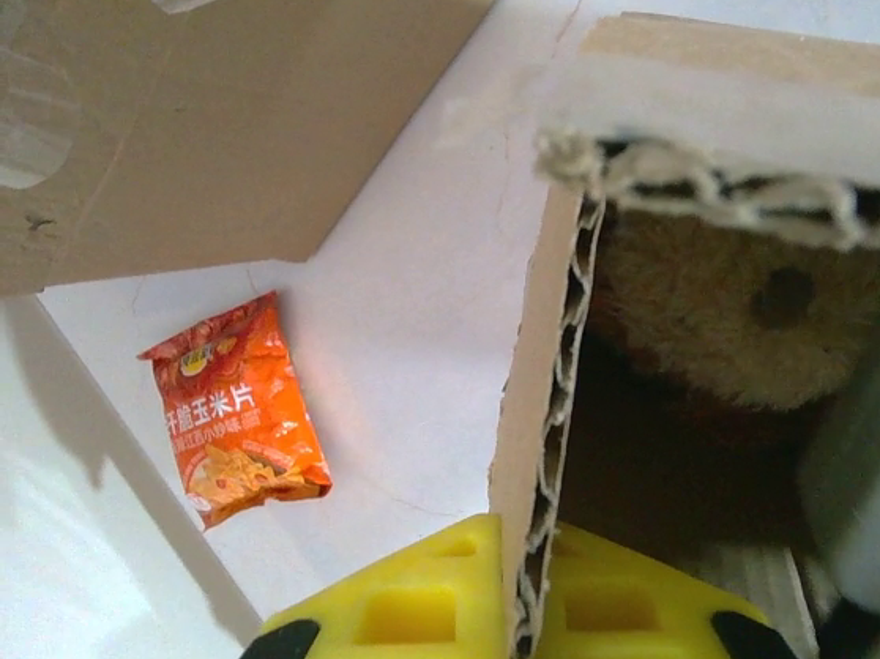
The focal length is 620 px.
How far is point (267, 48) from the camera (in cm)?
22.9
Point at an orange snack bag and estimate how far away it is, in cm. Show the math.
Location: (237, 418)
Opposite edges: (205, 320), (260, 503)
Apparent size = √((260 − 205)² + (503 − 320)²) = 191 px
Real size ≈ 13.0 cm
Depth = focal length × real size / apparent size = 620 × 13.0 / 191 = 42.2 cm
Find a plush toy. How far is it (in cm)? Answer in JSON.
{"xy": [751, 320], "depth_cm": 16.1}
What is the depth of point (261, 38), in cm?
22.3
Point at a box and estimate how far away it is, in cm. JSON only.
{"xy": [208, 95], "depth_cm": 22.5}
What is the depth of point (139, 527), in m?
0.532
